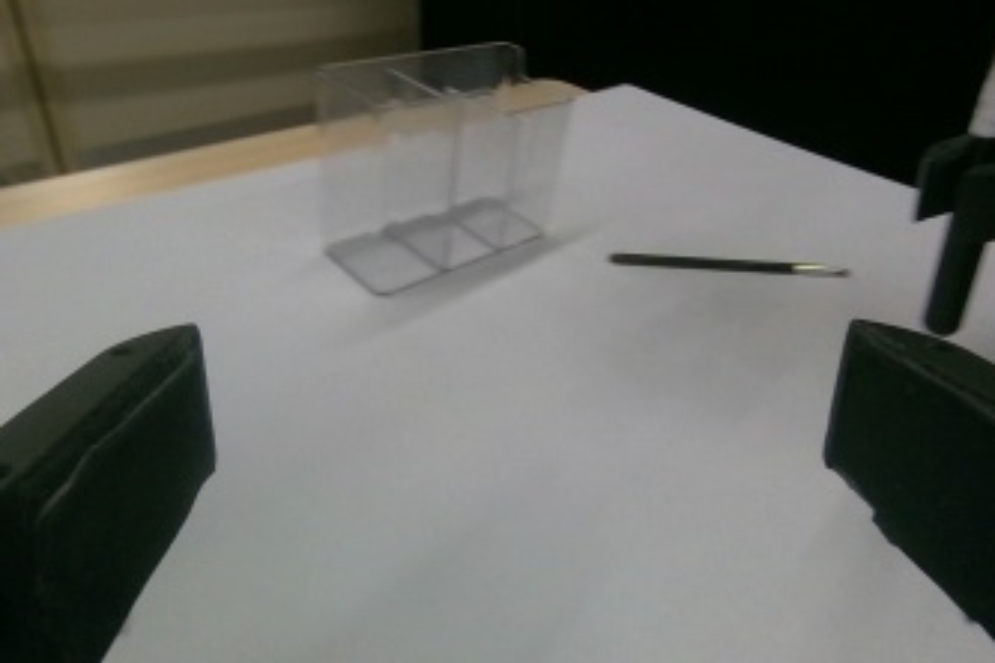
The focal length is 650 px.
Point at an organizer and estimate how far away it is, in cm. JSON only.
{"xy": [440, 165], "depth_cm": 30.6}
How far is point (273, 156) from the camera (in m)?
0.500
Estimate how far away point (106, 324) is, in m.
0.292
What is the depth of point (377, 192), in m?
0.293
